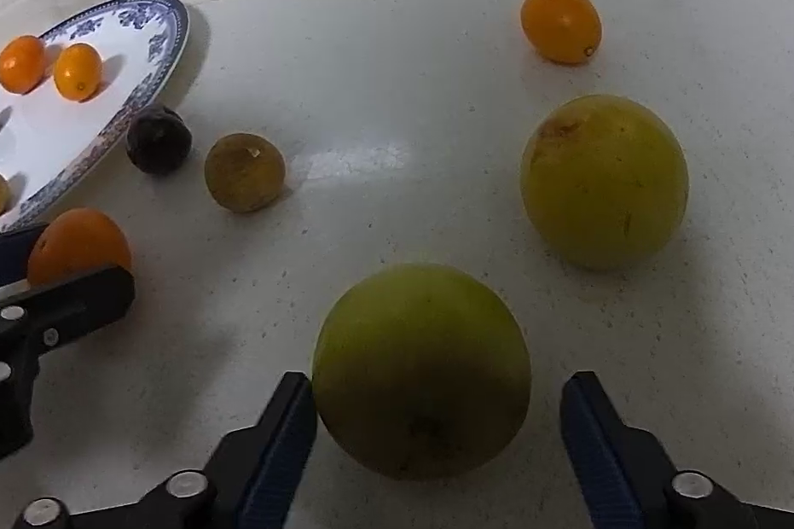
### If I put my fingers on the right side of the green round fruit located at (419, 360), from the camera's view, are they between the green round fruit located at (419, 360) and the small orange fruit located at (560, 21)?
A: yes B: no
A: yes

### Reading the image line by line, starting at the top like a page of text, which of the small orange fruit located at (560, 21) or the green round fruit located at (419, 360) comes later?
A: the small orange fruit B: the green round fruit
B: the green round fruit

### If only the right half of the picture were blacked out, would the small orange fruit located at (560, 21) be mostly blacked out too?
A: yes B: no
A: yes

